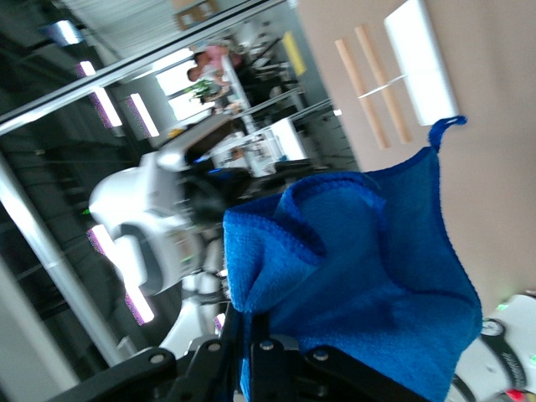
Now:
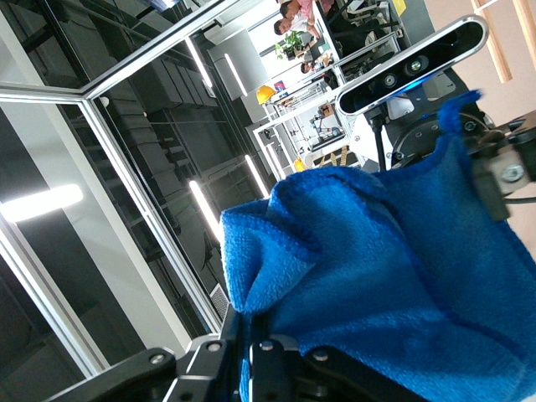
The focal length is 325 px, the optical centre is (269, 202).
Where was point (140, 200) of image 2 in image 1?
[46, 250]
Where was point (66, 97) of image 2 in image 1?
out of view
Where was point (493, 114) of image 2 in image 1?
hidden
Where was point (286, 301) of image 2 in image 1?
moved
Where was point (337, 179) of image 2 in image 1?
moved
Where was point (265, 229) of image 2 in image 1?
moved
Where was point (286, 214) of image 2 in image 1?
moved
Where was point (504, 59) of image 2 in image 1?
[382, 132]
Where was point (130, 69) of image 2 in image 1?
[40, 112]
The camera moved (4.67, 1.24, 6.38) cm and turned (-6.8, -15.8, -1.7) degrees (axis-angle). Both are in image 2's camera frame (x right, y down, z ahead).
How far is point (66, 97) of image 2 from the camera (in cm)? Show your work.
Match in image 1: out of view, so can't triangulate
Depth ≈ 103.3 cm
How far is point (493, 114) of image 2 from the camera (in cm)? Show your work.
Match in image 1: hidden, so can't triangulate
Depth ≈ 83.4 cm
